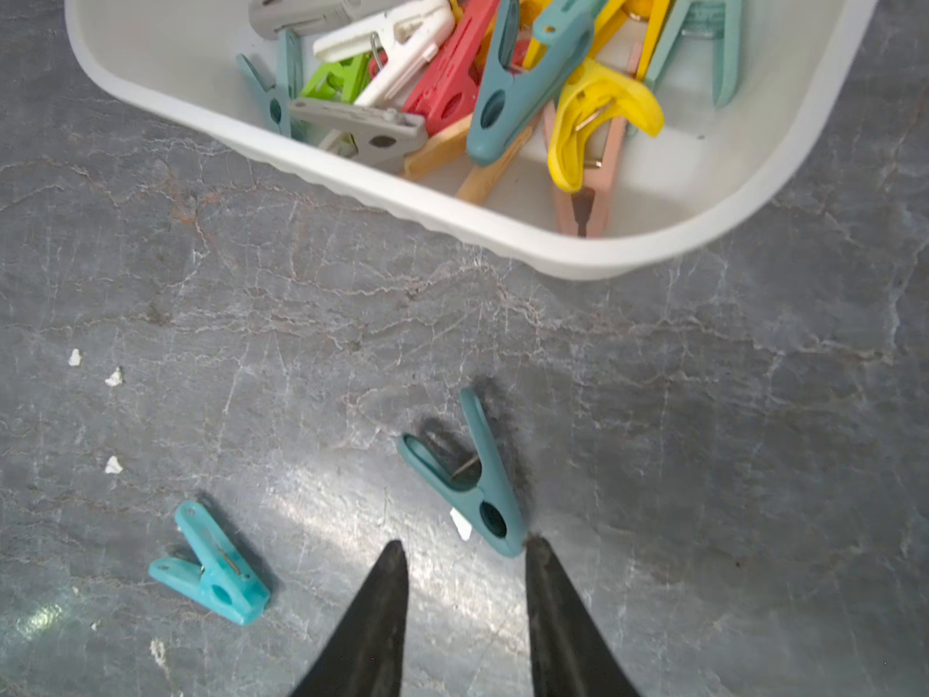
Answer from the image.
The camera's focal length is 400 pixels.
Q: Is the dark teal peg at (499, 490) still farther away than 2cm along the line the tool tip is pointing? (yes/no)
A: Yes.
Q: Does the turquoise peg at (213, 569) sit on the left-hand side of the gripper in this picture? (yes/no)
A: Yes.
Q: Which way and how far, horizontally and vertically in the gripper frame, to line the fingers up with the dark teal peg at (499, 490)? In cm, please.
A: The gripper should go 1.4cm to the right and 2.1cm down.
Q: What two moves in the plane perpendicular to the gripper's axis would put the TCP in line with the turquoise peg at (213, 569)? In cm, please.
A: The sideways and vertical offset from the gripper's axis to the turquoise peg at (213, 569) is 10.4cm to the left and 6.8cm down.
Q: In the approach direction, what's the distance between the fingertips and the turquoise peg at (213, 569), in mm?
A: 46mm from the fingertips.
